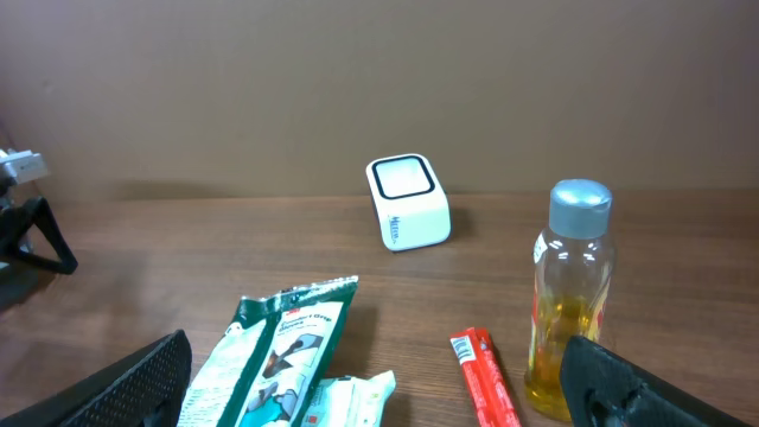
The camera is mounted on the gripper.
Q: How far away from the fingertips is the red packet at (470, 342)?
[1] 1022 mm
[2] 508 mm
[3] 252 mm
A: [3]
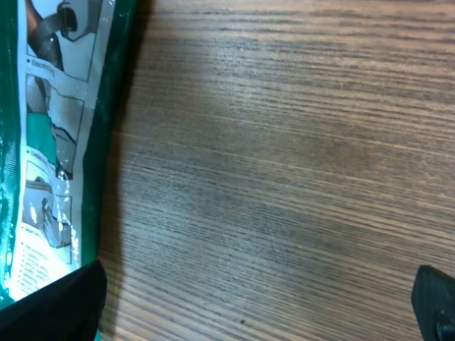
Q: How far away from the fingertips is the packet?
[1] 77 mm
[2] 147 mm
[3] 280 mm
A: [2]
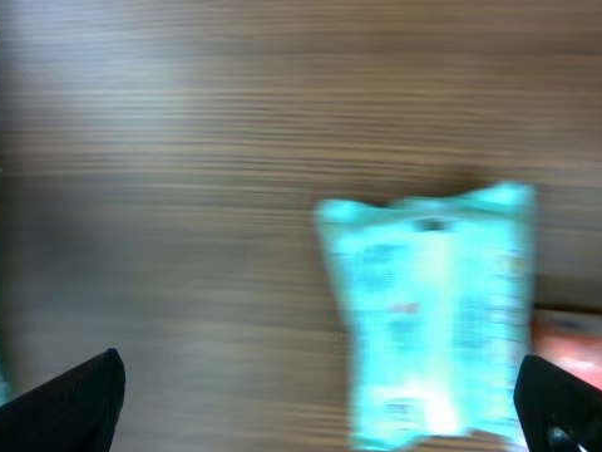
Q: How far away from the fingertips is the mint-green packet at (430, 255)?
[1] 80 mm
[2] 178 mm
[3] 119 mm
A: [1]
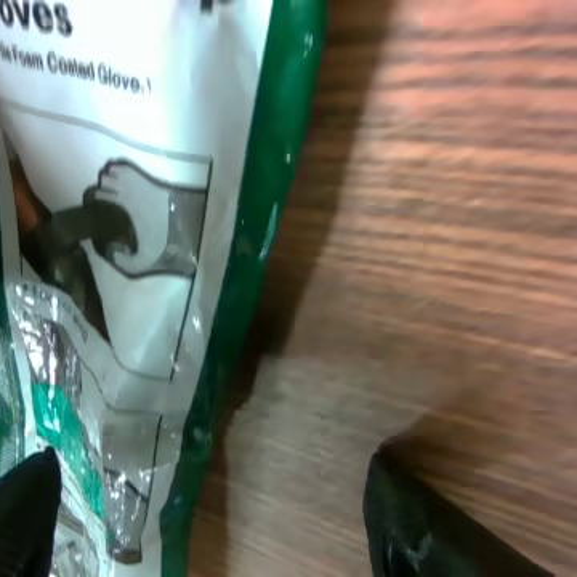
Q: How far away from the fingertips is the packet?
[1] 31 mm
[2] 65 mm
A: [2]
